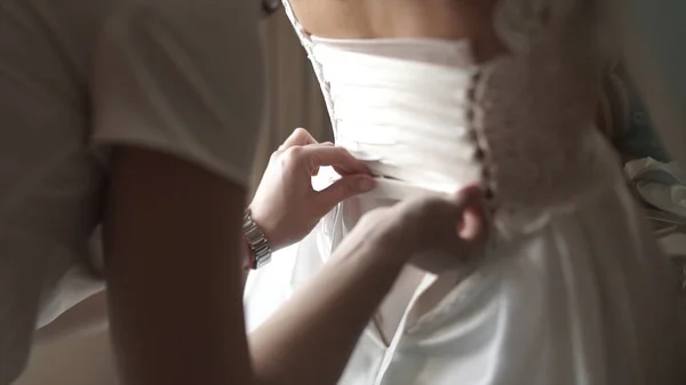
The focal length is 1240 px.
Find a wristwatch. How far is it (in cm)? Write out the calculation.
Pixel: (255, 242)
Opposite edges: (246, 210), (262, 265)
Size in pixels = sqrt((262 - 246)**2 + (265 - 210)**2) = 57 px
Actual size ~ 5.8 cm
Distance = focal length * actual size / size in pixels = 1240 * 5.8 / 57 = 126.2 cm
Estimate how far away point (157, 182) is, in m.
0.841
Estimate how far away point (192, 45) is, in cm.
83.8
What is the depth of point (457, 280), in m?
1.155
